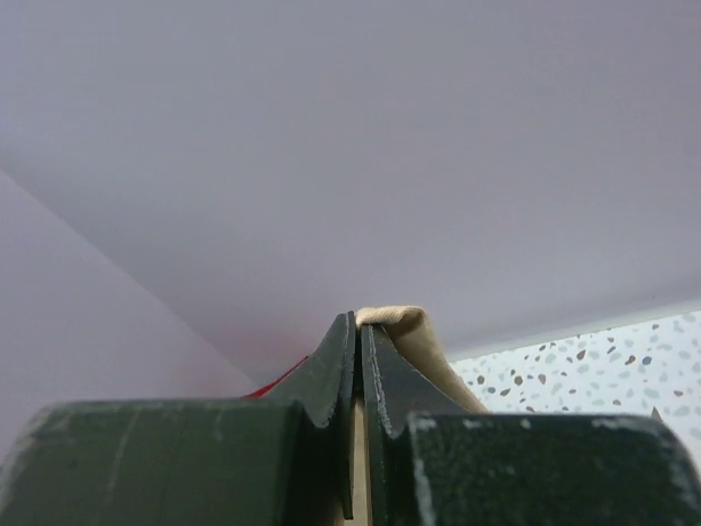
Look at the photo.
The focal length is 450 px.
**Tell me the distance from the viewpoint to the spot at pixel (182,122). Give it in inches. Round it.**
27

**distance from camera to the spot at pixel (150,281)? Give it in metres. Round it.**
0.96

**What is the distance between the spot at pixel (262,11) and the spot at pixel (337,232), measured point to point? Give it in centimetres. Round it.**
34

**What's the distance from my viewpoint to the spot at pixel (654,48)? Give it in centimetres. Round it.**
48

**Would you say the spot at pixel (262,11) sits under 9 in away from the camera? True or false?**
False

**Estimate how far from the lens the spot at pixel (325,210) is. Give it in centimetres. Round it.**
73

